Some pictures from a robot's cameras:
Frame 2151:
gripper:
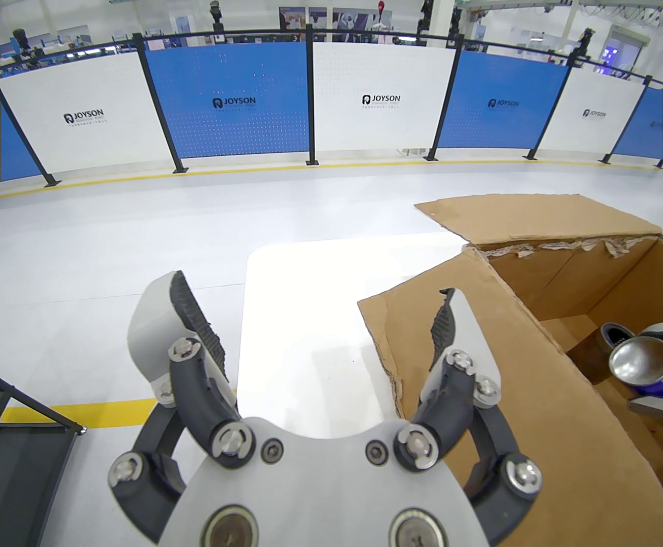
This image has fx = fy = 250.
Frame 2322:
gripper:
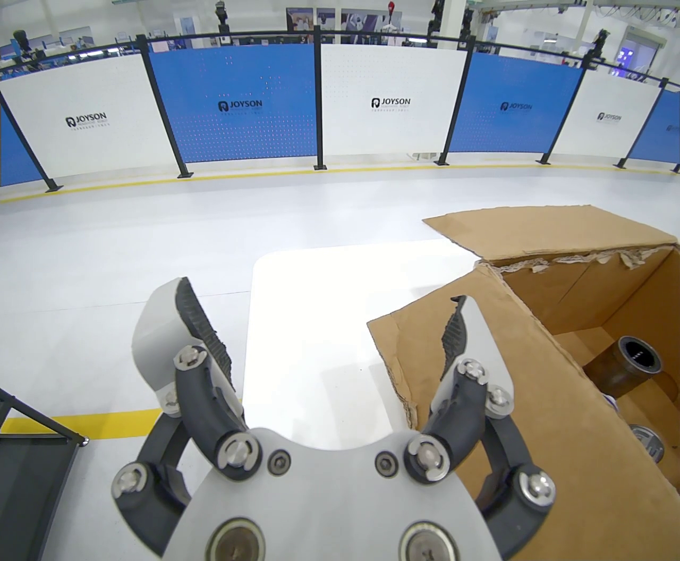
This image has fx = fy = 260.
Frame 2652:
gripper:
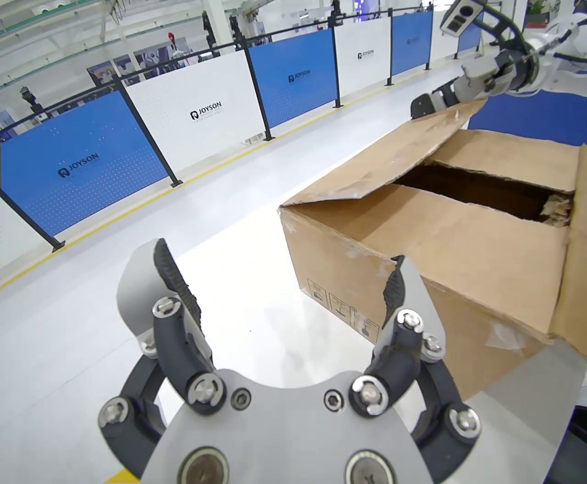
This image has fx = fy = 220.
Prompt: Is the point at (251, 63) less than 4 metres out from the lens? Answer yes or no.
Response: Yes.

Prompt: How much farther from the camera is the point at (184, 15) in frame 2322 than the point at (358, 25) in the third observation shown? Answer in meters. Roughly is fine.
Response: 1.1 metres.

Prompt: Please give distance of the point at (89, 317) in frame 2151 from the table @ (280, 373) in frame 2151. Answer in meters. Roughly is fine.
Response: 1.5 metres.

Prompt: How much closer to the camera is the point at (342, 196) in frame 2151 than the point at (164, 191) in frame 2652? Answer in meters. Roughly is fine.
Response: 0.4 metres.

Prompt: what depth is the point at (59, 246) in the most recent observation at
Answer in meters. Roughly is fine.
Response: 2.2 metres.

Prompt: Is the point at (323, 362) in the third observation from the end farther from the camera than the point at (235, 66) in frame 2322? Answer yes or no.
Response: No.

